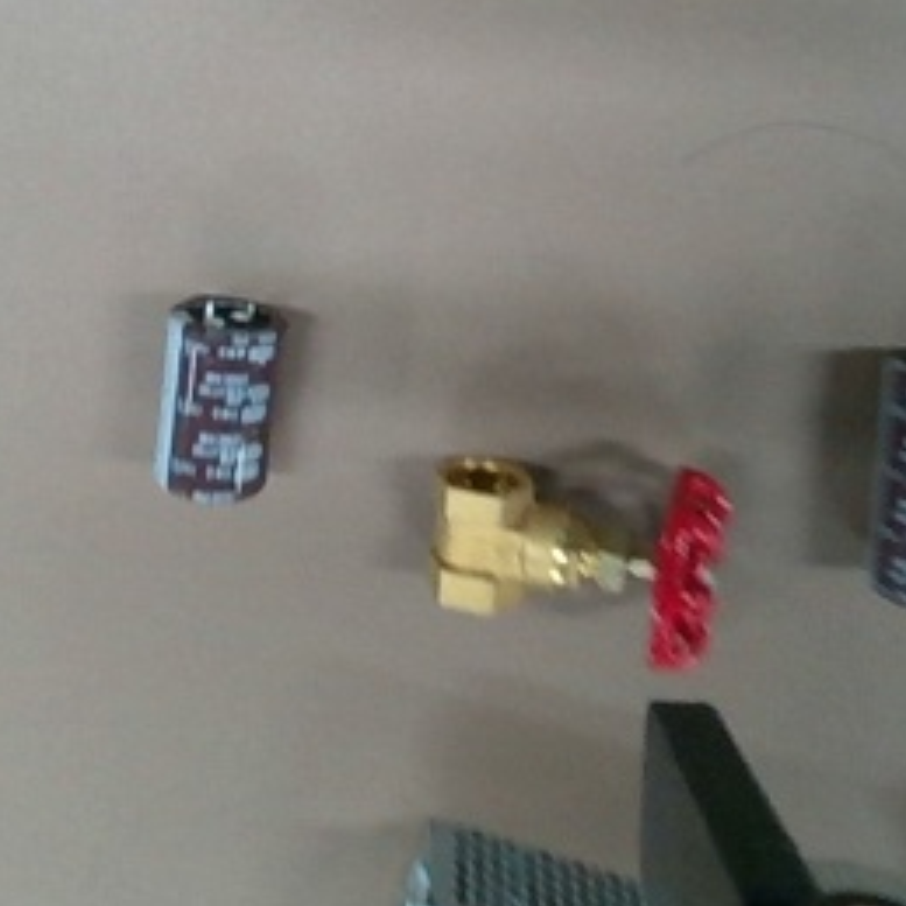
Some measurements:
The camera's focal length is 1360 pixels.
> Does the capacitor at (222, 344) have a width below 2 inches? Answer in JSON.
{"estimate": true}
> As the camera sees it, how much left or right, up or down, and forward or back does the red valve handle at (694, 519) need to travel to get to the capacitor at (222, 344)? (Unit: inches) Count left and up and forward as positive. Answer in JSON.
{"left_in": 4.5, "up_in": 1.6, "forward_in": 0.3}
